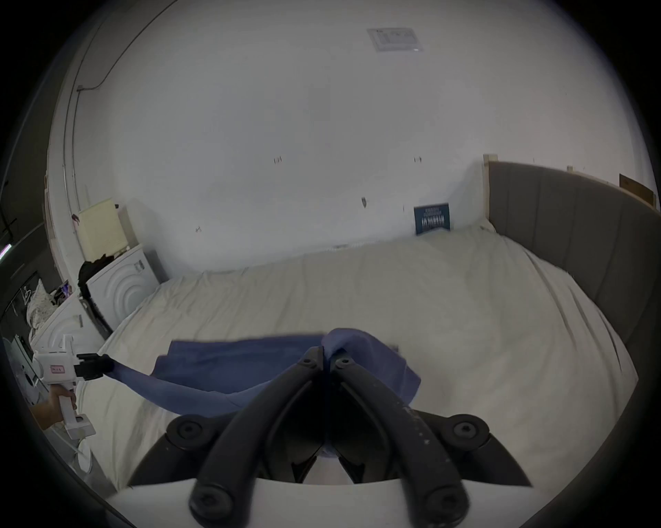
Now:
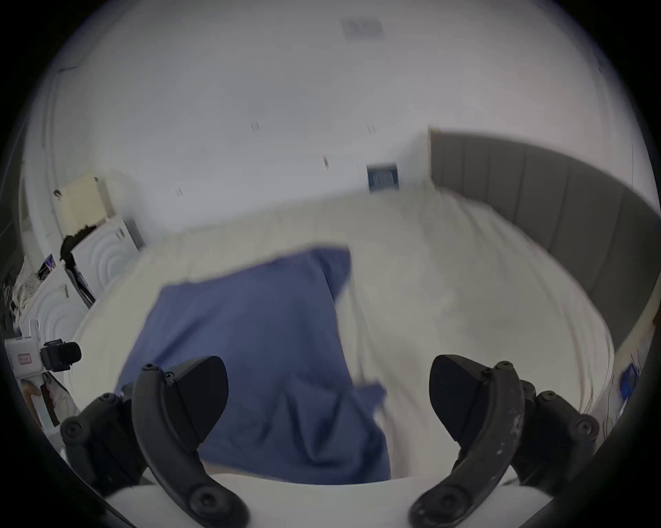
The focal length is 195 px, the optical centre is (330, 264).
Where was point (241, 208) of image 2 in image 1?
[265, 252]
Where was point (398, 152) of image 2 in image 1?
[450, 190]
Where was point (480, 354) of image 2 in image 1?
out of view
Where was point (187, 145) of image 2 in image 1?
[204, 176]
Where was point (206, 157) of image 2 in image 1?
[225, 191]
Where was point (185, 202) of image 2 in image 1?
[203, 239]
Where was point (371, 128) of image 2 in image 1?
[418, 158]
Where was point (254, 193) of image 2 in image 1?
[280, 236]
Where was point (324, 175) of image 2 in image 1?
[362, 218]
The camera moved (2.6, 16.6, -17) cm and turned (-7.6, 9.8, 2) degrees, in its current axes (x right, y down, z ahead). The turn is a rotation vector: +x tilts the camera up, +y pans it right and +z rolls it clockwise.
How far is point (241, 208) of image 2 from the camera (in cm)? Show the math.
Same point in image 1: (265, 252)
Lens distortion: too large to triangulate
Depth by eye ~ 108.1 cm
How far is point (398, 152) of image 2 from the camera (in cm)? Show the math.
Same point in image 1: (450, 190)
Lens distortion: too large to triangulate
Depth by eye ~ 96.0 cm
